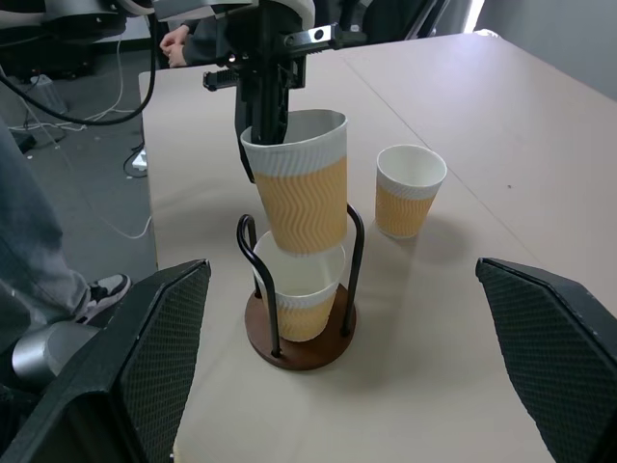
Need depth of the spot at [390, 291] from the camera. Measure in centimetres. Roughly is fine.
38
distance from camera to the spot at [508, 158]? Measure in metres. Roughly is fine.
0.55
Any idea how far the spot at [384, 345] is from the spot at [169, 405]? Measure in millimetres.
295
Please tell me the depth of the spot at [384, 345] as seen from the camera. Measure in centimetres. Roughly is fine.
34
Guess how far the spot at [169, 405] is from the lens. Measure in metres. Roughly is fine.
0.07
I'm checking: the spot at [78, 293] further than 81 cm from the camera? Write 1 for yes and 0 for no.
1
